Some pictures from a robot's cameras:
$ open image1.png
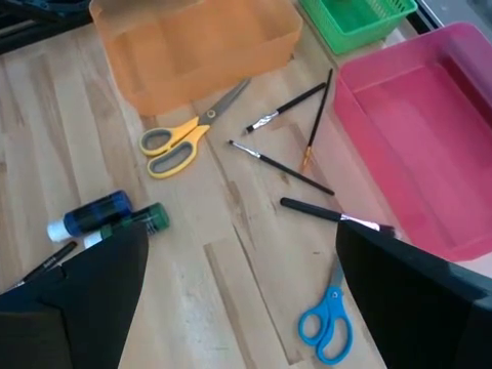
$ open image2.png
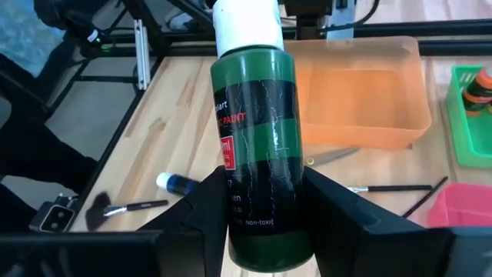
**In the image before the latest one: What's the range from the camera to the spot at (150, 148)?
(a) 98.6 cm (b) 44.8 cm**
b

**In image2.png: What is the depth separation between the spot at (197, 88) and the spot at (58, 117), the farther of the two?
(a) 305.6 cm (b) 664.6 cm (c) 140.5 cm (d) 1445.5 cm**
c

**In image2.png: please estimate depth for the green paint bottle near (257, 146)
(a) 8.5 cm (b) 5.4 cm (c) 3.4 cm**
a

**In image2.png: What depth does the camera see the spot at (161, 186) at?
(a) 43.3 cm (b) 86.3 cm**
a

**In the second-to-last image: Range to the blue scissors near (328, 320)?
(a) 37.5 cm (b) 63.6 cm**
a

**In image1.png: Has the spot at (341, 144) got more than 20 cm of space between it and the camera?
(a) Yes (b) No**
a

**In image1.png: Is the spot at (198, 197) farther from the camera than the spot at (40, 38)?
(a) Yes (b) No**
b

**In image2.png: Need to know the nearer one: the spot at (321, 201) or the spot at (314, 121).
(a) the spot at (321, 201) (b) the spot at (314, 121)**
a

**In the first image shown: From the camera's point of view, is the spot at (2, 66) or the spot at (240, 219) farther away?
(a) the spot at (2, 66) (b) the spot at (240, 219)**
a

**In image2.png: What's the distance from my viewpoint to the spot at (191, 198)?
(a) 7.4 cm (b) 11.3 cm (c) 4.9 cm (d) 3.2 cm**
a

